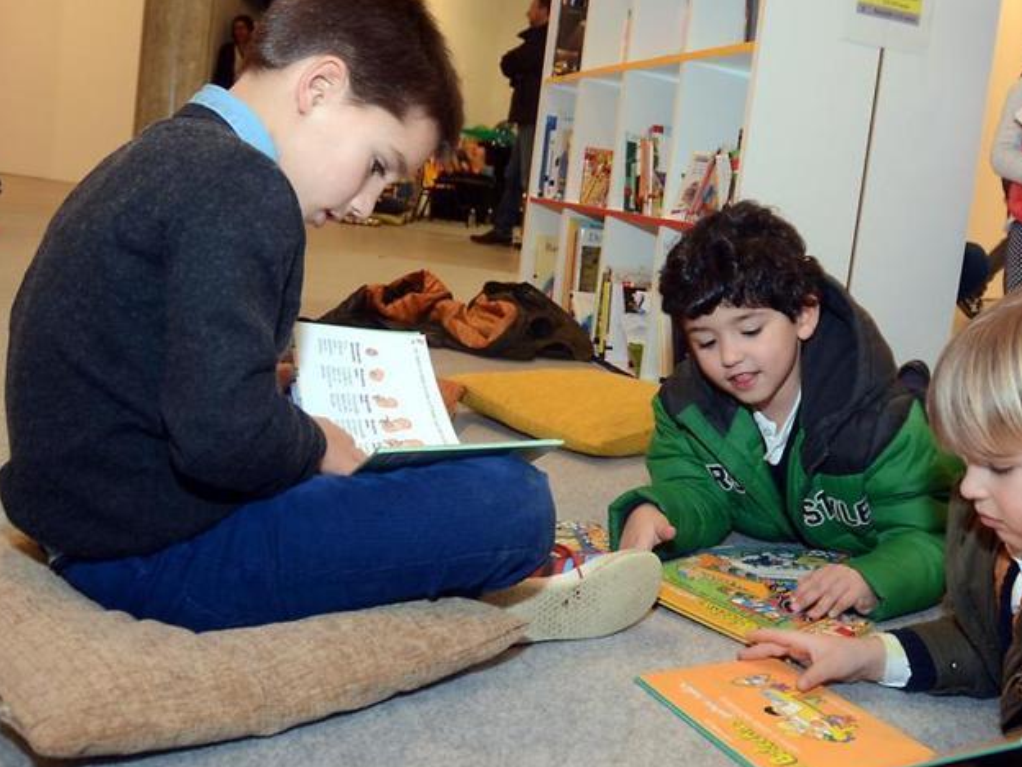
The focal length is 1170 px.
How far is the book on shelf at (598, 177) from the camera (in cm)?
434.8
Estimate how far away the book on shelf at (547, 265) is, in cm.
478.1
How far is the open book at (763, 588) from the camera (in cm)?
173.1
